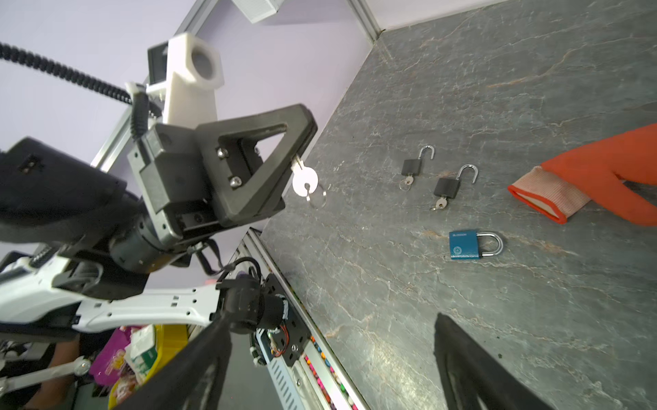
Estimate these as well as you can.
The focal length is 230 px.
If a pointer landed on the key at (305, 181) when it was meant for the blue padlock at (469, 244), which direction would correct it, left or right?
right
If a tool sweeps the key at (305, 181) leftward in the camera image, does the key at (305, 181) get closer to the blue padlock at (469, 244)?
no
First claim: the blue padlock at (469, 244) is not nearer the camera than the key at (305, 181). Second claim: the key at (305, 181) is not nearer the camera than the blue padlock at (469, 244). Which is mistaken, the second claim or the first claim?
the second claim
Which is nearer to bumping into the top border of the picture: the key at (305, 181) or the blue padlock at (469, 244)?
the key
